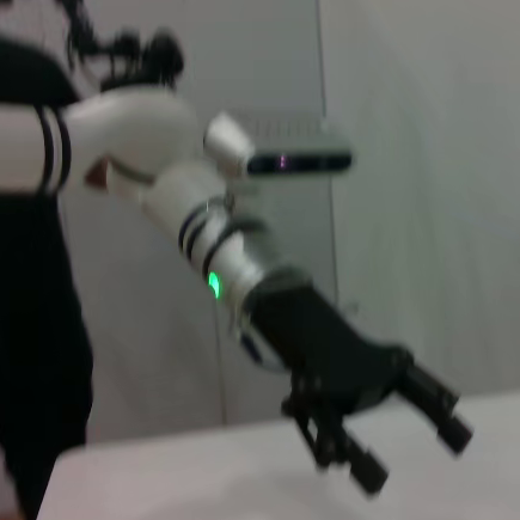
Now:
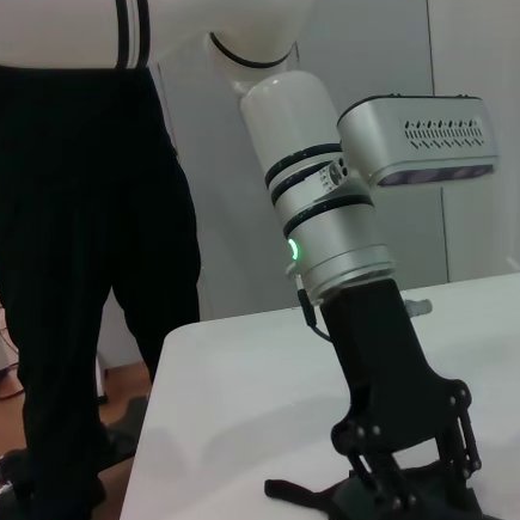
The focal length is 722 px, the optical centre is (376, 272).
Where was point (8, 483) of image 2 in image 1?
out of view
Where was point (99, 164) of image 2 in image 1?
[2, 296]
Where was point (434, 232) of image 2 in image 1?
hidden
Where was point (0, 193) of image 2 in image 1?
out of view
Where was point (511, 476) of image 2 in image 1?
out of view
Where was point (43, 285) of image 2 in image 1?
out of view
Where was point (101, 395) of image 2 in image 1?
out of view
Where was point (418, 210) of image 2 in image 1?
hidden
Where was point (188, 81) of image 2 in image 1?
[99, 226]
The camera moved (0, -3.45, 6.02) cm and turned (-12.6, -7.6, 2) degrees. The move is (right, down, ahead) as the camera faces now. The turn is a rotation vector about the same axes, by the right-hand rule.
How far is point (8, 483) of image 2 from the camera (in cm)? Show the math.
Match in image 1: out of view, so can't triangulate
Depth by eye ≈ 156.7 cm
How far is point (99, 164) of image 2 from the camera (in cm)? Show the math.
Match in image 1: (2, 296)
Lens distortion: too large to triangulate
Depth by eye ≈ 117.8 cm
